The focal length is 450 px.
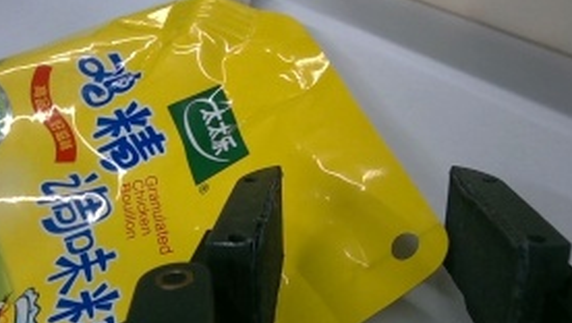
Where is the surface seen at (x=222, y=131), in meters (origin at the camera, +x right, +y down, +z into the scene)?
(-0.019, -0.009, 0.144)

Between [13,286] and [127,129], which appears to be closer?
[13,286]

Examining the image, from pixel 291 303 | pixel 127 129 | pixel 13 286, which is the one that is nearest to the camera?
pixel 291 303

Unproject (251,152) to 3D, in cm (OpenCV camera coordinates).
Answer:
(-1.0, -0.3, 13.7)

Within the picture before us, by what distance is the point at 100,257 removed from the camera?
13.1 cm

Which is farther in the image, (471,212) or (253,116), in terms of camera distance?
(253,116)

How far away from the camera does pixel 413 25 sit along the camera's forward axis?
156mm

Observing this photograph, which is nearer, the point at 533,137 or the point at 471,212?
the point at 471,212

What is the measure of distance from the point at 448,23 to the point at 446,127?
4.3 cm

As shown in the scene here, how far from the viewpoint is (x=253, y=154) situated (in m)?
0.136

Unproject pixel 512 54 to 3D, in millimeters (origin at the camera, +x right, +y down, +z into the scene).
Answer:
(73, -35, 140)

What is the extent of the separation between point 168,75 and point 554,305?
0.133 m

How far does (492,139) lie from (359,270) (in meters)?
0.057

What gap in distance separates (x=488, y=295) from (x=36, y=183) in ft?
0.435

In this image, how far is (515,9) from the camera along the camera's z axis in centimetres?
12.8

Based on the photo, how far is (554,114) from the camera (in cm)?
12.6

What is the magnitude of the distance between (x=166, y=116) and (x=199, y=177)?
0.027m

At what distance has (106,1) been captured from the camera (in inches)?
8.15

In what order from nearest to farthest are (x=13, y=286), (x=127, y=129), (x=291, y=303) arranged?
(x=291, y=303) → (x=13, y=286) → (x=127, y=129)

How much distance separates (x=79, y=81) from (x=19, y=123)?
0.076ft

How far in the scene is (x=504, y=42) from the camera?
0.143 meters

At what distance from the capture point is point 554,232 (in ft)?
0.217

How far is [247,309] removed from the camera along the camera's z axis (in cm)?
7.2
